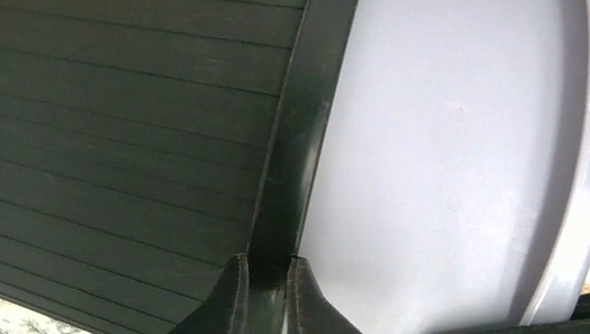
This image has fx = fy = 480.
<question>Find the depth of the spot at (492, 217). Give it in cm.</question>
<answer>Estimated at 14cm.</answer>
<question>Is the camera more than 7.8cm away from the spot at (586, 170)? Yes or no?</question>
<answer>Yes</answer>
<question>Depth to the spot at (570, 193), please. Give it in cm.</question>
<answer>Roughly 13cm from the viewpoint.</answer>
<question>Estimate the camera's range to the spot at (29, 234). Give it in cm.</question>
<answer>Looks like 18cm.</answer>
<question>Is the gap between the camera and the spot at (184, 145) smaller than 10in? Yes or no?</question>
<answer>Yes</answer>
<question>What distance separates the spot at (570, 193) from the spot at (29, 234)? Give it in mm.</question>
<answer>Around 180mm, point to point.</answer>
